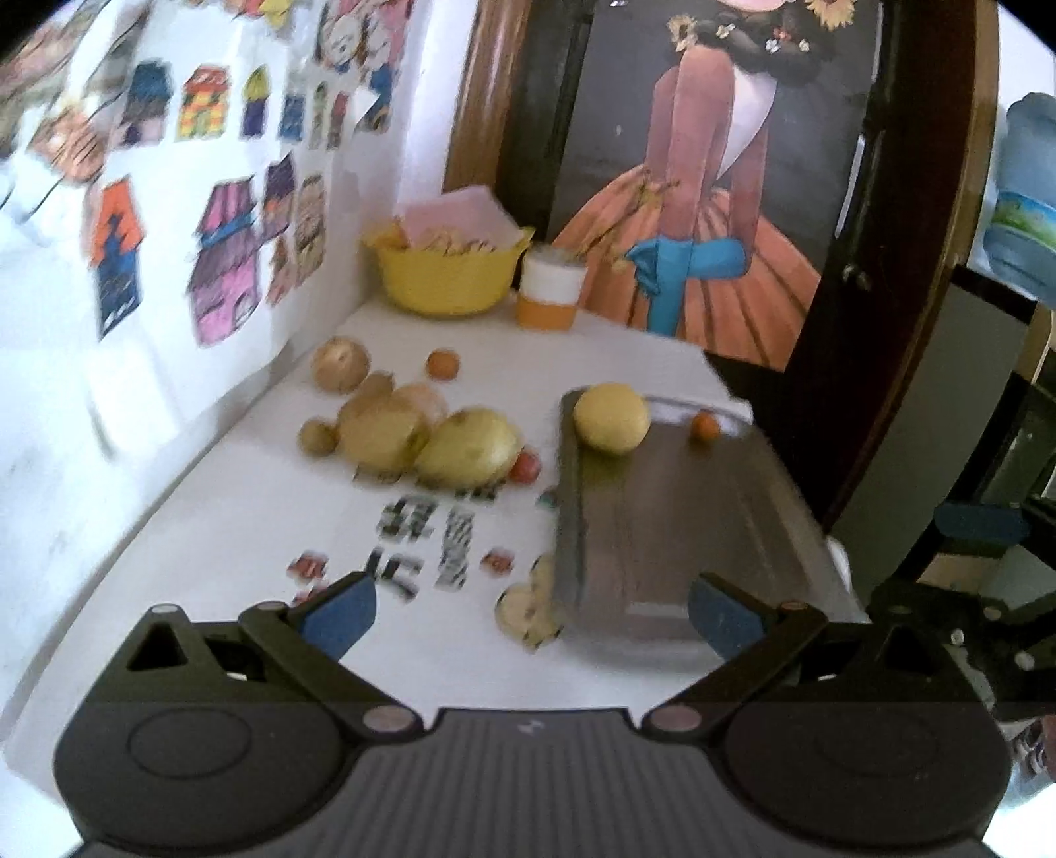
<question>For the large yellow fruit seen at (x=610, y=415), the stationary target, which direction must the pale round fruit seen at (x=338, y=362) be moved horizontally in the image?
[A] left [B] right</question>
<answer>B</answer>
<question>Would a finger opening of 2.6 centimetres be wide enough for the large yellow fruit seen at (x=610, y=415)?
[A] No [B] Yes</question>
<answer>A</answer>
